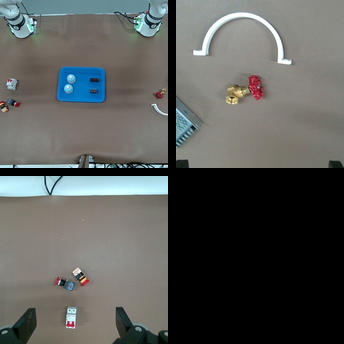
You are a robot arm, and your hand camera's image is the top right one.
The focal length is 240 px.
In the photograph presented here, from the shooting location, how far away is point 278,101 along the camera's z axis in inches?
20.14

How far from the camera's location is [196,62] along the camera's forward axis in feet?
1.686

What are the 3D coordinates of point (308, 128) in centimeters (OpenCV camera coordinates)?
(10.7, 9.7, 51.5)

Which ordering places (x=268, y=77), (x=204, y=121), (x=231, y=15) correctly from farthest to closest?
1. (x=204, y=121)
2. (x=268, y=77)
3. (x=231, y=15)

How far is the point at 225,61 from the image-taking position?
507 millimetres

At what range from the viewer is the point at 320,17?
0.469 m

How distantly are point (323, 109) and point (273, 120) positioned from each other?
0.112 meters

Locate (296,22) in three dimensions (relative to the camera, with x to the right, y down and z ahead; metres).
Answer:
(0.075, -0.124, 0.476)

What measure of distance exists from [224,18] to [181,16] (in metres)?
0.098

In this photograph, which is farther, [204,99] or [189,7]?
[204,99]

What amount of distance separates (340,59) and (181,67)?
337 mm

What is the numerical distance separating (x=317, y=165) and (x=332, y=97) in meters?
0.161

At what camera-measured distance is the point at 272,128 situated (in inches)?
20.63

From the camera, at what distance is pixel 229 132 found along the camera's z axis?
1.760 feet

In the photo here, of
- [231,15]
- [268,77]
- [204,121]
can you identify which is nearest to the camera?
[231,15]

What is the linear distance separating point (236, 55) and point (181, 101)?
161mm

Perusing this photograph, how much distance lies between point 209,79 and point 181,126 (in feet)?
0.381

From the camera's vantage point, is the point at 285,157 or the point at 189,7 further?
the point at 285,157

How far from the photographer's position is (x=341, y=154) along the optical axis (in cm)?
51.9

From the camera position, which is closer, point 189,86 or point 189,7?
point 189,7

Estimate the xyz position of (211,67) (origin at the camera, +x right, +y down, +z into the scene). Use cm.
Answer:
(-10.4, -3.5, 51.3)

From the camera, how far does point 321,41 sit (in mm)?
478

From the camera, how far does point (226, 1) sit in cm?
48.2
